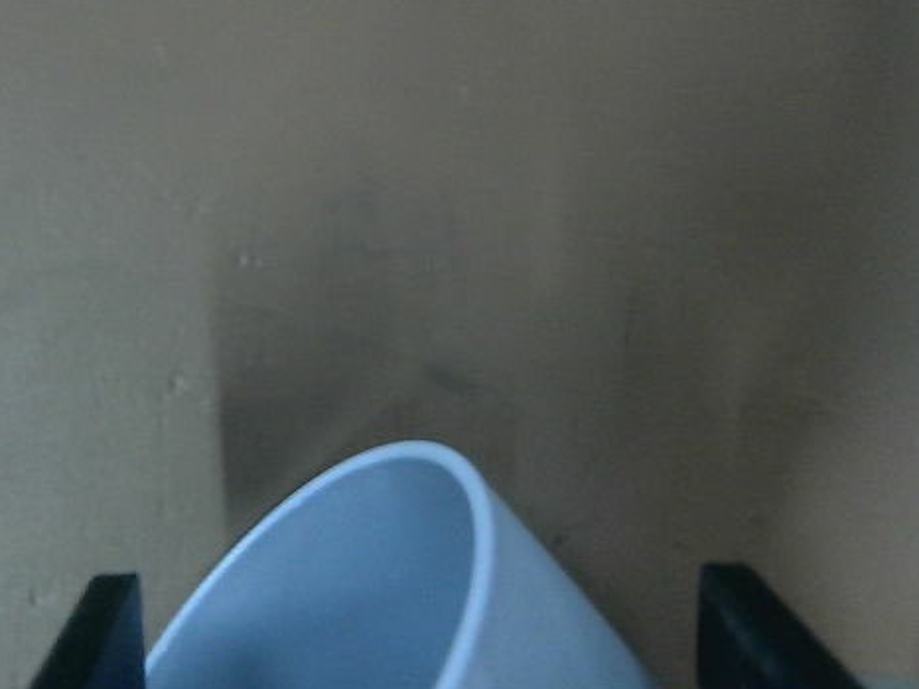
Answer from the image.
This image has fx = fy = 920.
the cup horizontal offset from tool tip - left by 0.4 cm
